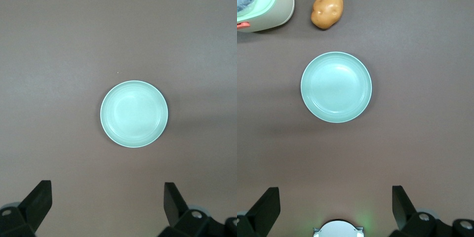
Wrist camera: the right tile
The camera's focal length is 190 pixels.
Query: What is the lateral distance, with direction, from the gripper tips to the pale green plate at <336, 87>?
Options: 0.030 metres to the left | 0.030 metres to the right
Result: 0.030 metres to the left
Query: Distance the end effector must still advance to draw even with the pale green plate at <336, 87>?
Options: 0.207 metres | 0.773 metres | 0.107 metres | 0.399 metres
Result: 0.399 metres
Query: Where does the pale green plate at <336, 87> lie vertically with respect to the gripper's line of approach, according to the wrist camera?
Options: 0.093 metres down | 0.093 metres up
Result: 0.093 metres up
